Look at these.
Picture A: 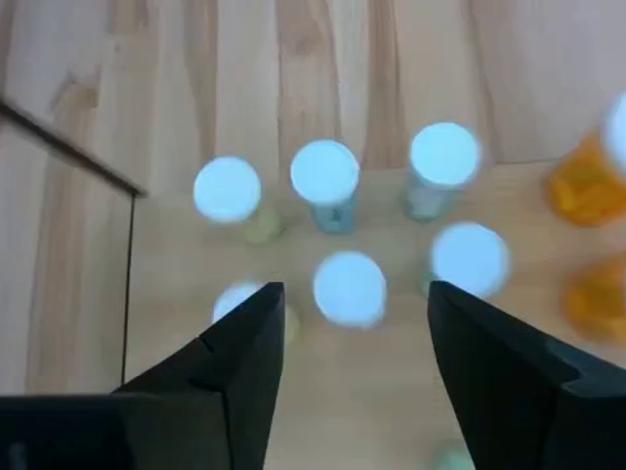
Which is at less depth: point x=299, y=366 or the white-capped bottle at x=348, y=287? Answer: The white-capped bottle at x=348, y=287
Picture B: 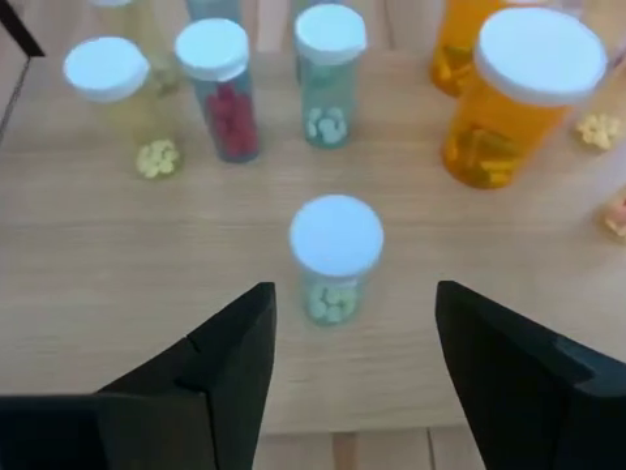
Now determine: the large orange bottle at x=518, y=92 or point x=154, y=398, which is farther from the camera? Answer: The large orange bottle at x=518, y=92
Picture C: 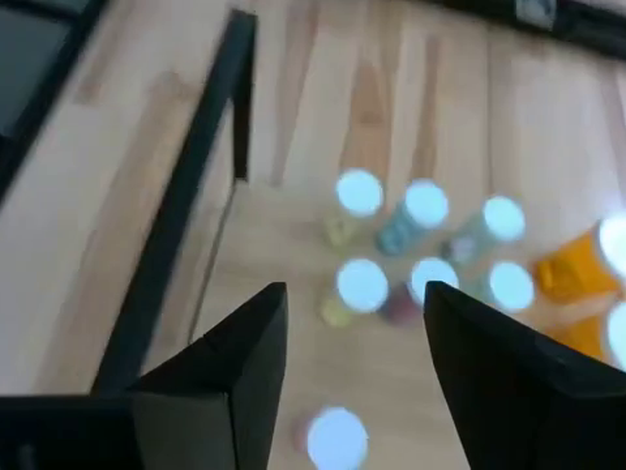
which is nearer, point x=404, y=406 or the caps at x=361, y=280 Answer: The caps at x=361, y=280
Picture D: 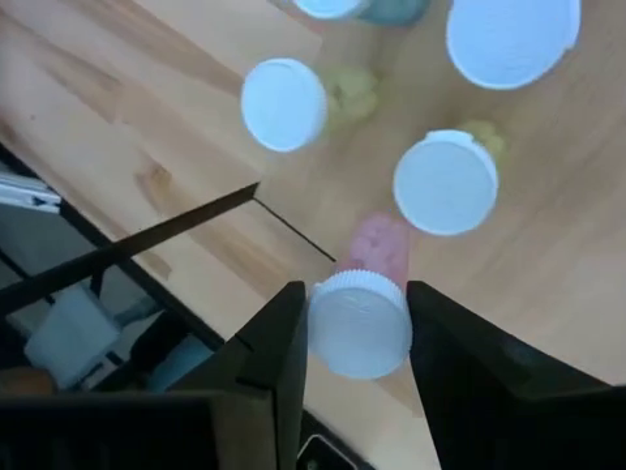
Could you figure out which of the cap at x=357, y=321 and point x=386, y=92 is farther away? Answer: Point x=386, y=92
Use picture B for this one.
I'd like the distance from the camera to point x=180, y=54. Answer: 15.4 centimetres
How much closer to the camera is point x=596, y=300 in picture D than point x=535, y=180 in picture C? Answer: 23.6 centimetres
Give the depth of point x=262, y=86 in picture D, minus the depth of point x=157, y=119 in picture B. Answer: -5.9 centimetres
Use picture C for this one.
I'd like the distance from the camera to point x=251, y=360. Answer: 6.8 centimetres
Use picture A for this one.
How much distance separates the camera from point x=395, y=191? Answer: 22.3 centimetres
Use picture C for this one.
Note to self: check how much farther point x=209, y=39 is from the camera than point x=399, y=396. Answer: 13.7 centimetres
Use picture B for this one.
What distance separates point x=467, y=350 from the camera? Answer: 8.8 centimetres
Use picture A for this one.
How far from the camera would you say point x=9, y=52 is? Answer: 33.3 centimetres
